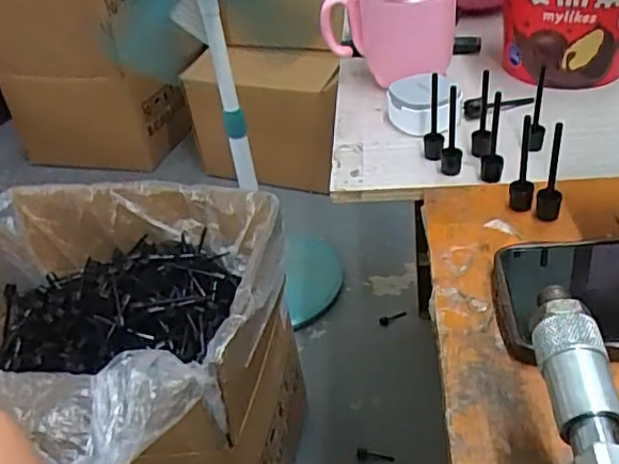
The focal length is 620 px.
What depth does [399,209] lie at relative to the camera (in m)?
1.346

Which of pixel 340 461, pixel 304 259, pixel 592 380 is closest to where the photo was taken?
pixel 592 380

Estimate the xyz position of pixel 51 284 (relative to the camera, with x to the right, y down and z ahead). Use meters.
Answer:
(-0.408, 0.084, 1.048)

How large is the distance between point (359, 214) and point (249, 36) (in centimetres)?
58.3

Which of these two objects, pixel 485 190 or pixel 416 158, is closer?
pixel 485 190

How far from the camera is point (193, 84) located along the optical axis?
1.680 metres

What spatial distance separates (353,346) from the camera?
1.242 m

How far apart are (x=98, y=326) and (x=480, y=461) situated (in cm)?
71.2

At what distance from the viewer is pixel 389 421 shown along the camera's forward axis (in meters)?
1.082

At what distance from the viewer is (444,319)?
31.9 centimetres

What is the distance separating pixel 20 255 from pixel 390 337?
0.669m

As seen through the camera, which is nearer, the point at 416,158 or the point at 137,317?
the point at 416,158

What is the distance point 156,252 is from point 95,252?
107mm

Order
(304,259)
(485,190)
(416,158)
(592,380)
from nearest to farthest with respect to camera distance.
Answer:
(592,380), (485,190), (416,158), (304,259)

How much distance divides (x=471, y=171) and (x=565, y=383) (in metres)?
0.253

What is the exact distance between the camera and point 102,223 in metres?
1.004

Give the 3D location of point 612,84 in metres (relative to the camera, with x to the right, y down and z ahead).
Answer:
(0.258, -0.126, 0.508)

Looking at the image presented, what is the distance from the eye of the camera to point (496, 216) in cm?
37.8

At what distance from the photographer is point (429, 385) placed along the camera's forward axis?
1102mm

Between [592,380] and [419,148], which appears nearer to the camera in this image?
[592,380]

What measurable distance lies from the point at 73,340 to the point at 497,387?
0.725 m

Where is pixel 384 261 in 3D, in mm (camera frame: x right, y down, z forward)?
(168, 67, 1374)

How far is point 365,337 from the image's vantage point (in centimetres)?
125.5
